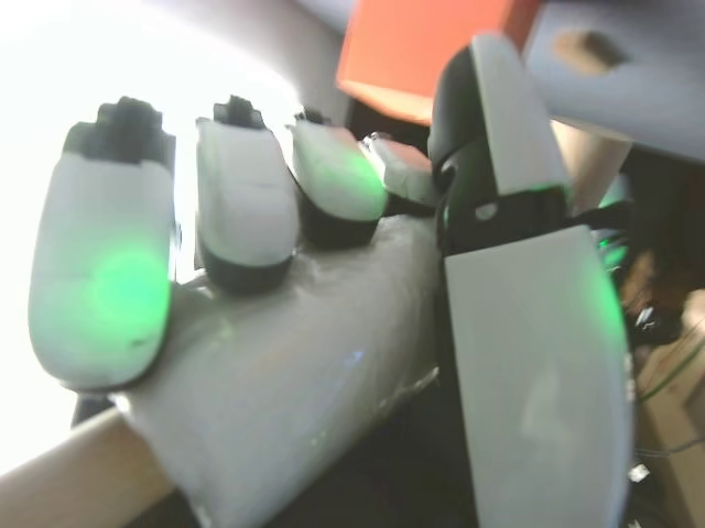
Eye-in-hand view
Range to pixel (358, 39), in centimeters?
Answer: 22.3 cm
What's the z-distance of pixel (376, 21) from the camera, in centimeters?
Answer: 21.5 cm
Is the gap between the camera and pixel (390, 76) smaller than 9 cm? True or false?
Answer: false
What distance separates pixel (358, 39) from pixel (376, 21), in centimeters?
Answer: 1.5 cm
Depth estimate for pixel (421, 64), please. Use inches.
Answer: 8.1 in
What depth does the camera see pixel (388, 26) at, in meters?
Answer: 0.212 m
